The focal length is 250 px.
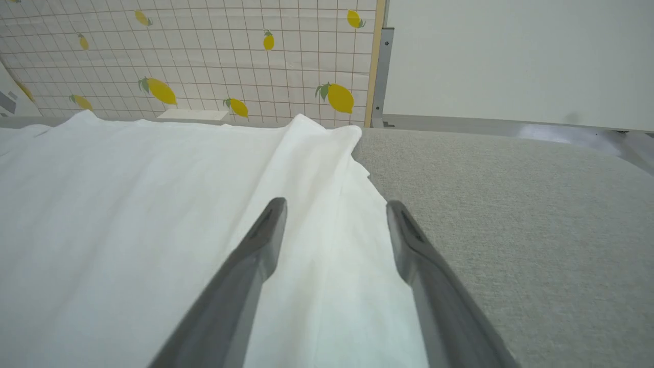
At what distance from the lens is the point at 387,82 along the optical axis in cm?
89.1

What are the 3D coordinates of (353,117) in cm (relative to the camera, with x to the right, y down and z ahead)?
(9.0, -21.6, 81.2)

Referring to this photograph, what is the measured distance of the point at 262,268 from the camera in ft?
0.260

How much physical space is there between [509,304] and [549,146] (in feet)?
0.846

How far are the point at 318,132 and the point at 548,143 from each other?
0.927 ft

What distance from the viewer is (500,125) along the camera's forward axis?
948 mm

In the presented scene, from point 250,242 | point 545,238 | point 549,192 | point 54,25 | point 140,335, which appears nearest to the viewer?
point 250,242

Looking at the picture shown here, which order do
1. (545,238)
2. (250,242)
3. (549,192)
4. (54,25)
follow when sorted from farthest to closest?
(54,25), (549,192), (545,238), (250,242)

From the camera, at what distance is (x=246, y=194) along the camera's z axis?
0.196 meters

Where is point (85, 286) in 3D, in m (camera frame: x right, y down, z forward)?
(-0.137, 0.058, 0.137)

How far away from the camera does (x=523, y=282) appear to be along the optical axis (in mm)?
145

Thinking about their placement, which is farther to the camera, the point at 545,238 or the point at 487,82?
the point at 487,82

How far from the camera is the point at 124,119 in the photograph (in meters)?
0.911

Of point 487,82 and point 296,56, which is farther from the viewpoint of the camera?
point 487,82

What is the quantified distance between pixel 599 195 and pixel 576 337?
0.173m

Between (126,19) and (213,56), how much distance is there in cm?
25.9

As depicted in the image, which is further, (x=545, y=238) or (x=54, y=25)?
(x=54, y=25)

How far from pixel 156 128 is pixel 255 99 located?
0.561m

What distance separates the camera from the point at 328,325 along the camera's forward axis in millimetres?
125

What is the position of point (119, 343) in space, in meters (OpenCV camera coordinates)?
(-0.100, 0.077, 0.116)

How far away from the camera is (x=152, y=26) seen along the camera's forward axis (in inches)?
27.29

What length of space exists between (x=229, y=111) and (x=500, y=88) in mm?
936

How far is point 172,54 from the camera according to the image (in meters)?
0.739
